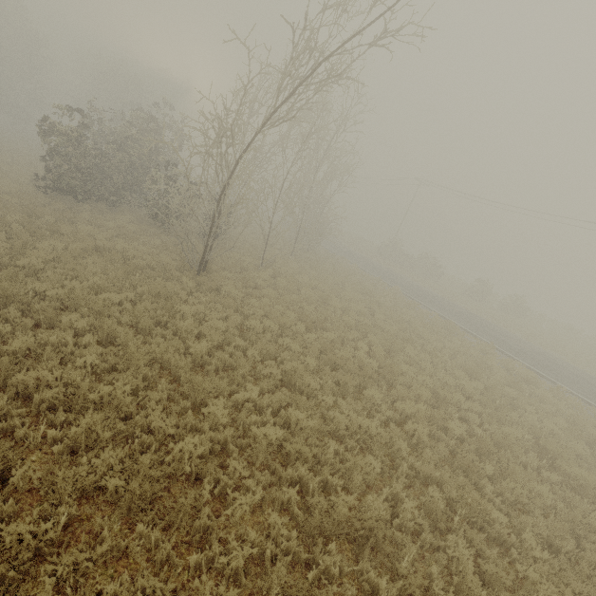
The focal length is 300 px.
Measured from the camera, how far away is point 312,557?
4.40m

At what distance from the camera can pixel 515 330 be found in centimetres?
2629

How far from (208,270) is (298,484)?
11.1 m

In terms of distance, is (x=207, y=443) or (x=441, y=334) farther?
(x=441, y=334)

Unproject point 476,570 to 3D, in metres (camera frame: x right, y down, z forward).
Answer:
(2.91, 4.44, 4.91)

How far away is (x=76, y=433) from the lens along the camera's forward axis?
4626 millimetres

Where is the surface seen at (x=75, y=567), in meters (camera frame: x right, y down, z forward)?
(-2.44, 2.95, 3.33)

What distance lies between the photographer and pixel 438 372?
1205cm

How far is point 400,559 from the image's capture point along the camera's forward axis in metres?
4.73

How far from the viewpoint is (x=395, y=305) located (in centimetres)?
2058

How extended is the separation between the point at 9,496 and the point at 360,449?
612 cm

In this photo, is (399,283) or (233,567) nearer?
(233,567)

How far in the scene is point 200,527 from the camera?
4329 mm

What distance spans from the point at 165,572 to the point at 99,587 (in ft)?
2.35

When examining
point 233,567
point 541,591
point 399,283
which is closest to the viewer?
point 233,567

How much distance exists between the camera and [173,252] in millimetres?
14452

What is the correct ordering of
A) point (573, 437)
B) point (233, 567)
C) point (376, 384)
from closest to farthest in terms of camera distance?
point (233, 567) < point (376, 384) < point (573, 437)

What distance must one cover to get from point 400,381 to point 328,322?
4.22 metres

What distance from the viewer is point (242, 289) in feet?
44.4

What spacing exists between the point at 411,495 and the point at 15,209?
17688 mm

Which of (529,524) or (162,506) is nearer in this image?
(162,506)

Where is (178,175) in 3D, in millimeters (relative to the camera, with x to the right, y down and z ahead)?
(-6829, -7048, 17489)
